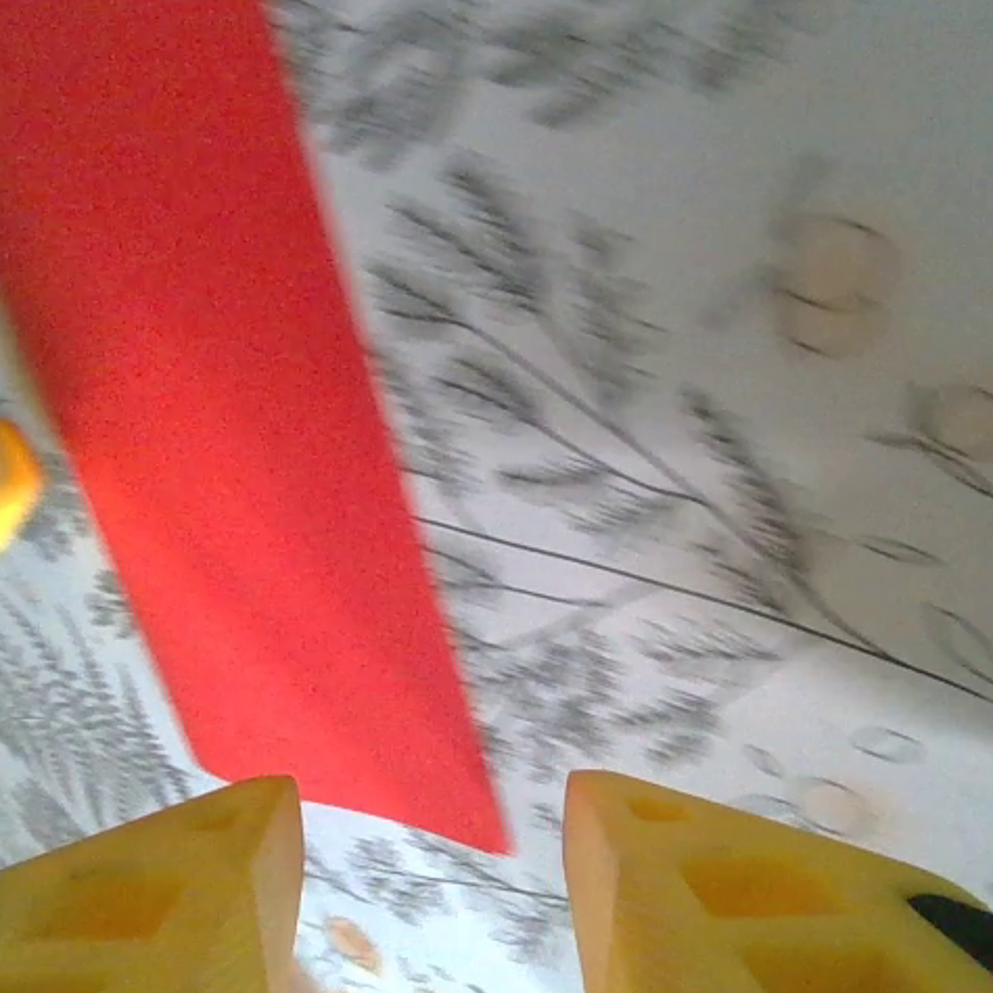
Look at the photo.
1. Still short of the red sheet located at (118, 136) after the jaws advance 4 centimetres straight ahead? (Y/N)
Y
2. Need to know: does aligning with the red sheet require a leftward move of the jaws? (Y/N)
Y
